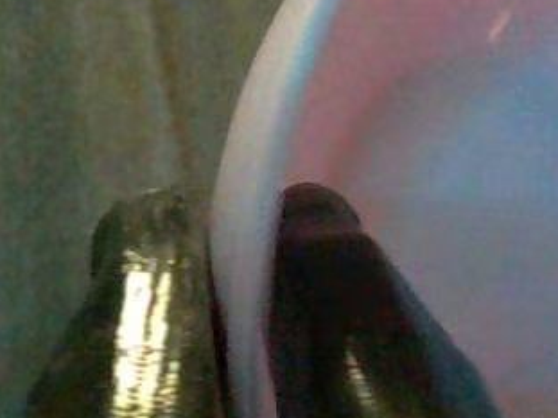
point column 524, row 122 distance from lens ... 0.129 m
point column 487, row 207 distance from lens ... 0.127 m
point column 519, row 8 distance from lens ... 0.125 m
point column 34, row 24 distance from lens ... 0.131 m
